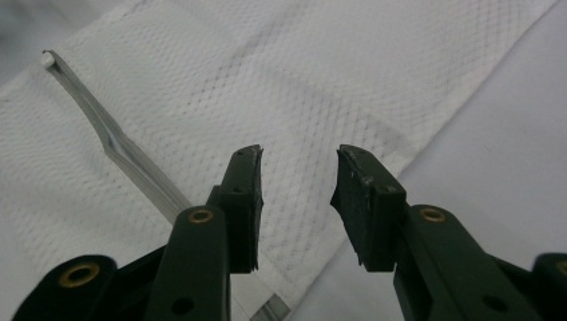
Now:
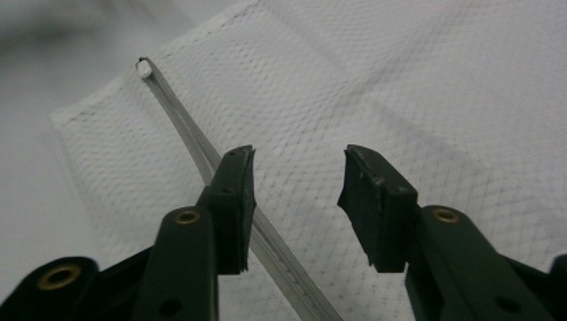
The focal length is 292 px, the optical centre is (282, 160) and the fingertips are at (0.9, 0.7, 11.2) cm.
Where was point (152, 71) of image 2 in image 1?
[55, 61]
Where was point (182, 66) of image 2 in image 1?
[86, 54]
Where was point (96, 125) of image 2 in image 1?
[3, 116]
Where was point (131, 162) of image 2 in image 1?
[39, 144]
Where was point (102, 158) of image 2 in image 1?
[9, 144]
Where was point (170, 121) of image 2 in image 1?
[76, 103]
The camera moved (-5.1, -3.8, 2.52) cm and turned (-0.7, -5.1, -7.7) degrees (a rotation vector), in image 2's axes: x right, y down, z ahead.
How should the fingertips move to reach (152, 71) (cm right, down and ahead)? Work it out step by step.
Same point in image 1: (55, 61)
Lens distortion: small
Without the rotation = (55, 61) rotated by (0.7, 5.1, 7.7) degrees = (107, 37)
Parallax in x = 107 - 152 = -45 px
Pixels from centre = 107 - 282 = -175 px
Depth = (focal length * move right - pixels from centre * move ahead) / parallax = (292 * (-5.1) - (-175) * 2.52) / (-45) = (-1489.2 - (-441)) / (-45) = -1048.2 / (-45) = 23.3 cm
Right of the camera = (x - centre x) * depth / focal length = (152 - 282) * 23.3 / 292 = -10.4 cm
Down from the camera = (y - centre y) * depth / focal length = (71 - 160) * 23.3 / 292 = -7.1 cm
Offset = (right, down, depth) - fingertips = (-10.4, -7.1, 23.3) - (0.9, 0.7, 11.2) = (-11.3, -7.8, 12.1) cm
Between the fingers? no
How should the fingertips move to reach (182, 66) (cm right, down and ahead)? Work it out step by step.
Same point in image 1: (86, 54)
Lens distortion: small
Without the rotation = (86, 54) rotated by (0.7, 5.1, 7.7) degrees = (136, 33)
Parallax in x = 136 - 182 = -46 px
Pixels from centre = 136 - 282 = -146 px
Depth = (focal length * move right - pixels from centre * move ahead) / parallax = (292 * (-5.1) - (-146) * 2.52) / (-46) = (-1489.2 - (-367.92)) / (-46) = -1121.28 / (-46) = 24.4 cm
Right of the camera = (x - centre x) * depth / focal length = (182 - 282) * 24.4 / 292 = -8.4 cm
Down from the camera = (y - centre y) * depth / focal length = (66 - 160) * 24.4 / 292 = -7.9 cm
Offset = (right, down, depth) - fingertips = (-8.4, -7.9, 24.4) - (0.9, 0.7, 11.2) = (-9.3, -8.6, 13.2) cm
Between the fingers? no
